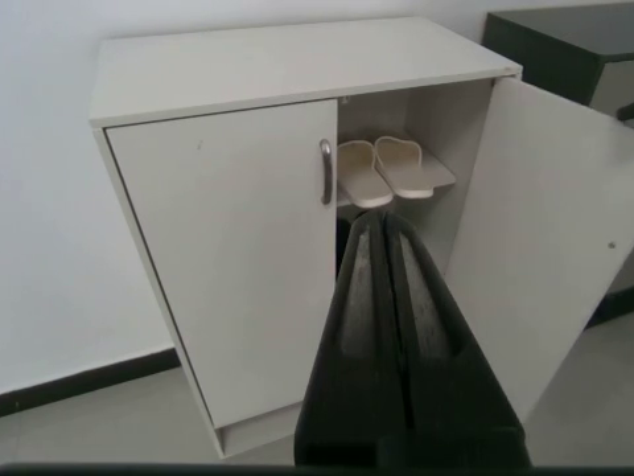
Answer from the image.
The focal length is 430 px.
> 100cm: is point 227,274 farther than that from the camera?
nope
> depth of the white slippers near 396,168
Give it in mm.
708mm
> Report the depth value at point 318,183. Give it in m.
0.539m
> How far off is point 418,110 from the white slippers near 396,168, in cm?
16.6cm
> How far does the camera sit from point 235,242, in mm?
552mm
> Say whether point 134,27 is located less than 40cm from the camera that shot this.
nope
